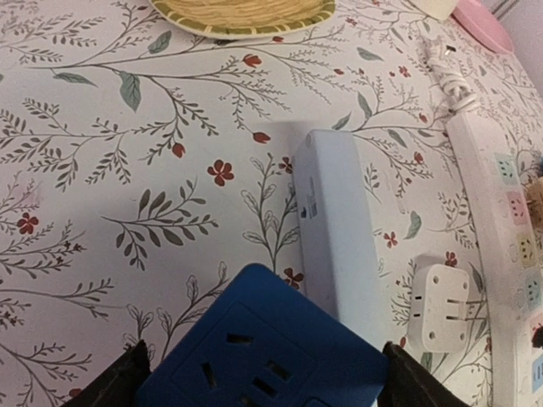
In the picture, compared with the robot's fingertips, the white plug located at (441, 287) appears higher.
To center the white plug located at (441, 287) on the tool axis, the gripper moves 12.9 cm to the right and 4.5 cm down.
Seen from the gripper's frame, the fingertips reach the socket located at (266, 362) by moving 0.1 cm to the right, 1.8 cm up and 1.2 cm back.
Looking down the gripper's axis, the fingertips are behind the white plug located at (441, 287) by 8.8 cm.
